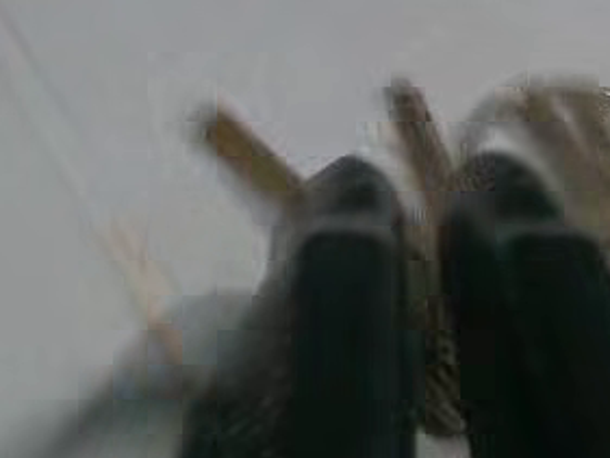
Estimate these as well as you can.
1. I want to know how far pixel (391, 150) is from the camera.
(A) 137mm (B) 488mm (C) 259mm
A
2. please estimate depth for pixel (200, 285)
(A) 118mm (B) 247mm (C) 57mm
A
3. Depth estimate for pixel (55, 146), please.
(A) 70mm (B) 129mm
B
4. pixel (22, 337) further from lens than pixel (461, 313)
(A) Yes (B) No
A
